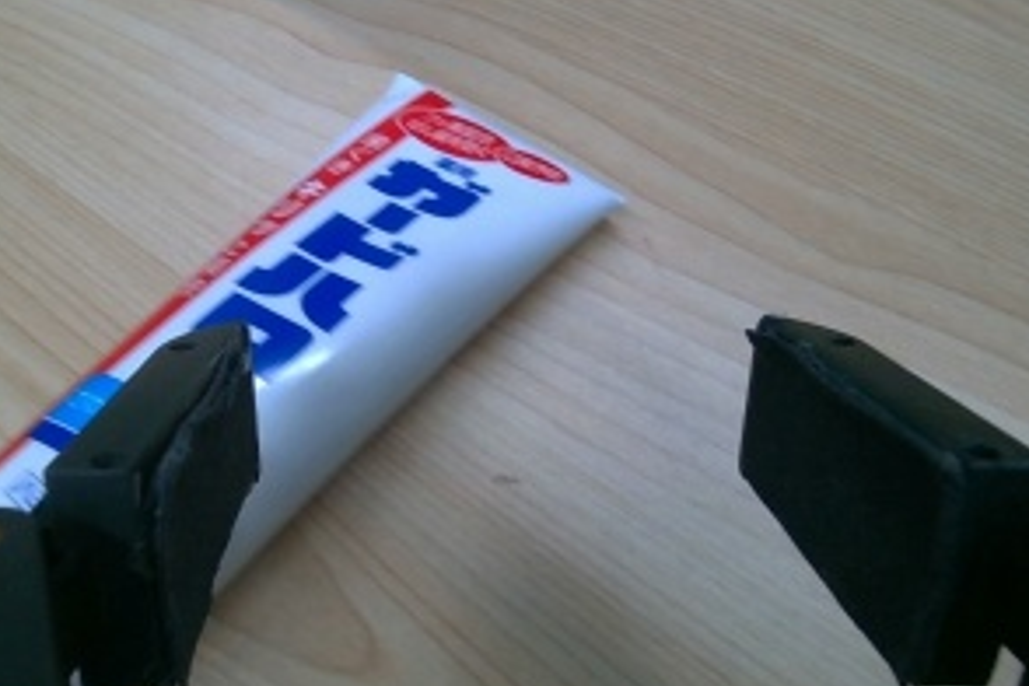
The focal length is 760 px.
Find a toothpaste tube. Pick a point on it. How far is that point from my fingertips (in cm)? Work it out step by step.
Where the fingertips would meet: pixel (496, 355), depth ≈ 11.2 cm
Toothpaste tube: pixel (435, 215), depth ≈ 14.8 cm
Ahead = object depth - fingertip depth = 14.8 - 11.2 = 3.6 cm
Right of the fingertips ≈ -0.9 cm
Down from the fingertips ≈ -2.5 cm
Total distance = √(ahead² + right² + down²) = √(3.6² + (-0.9)² + (-2.5)²) = 4.5 cm
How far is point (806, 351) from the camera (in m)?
0.087
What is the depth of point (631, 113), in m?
0.188
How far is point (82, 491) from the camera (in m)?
0.063
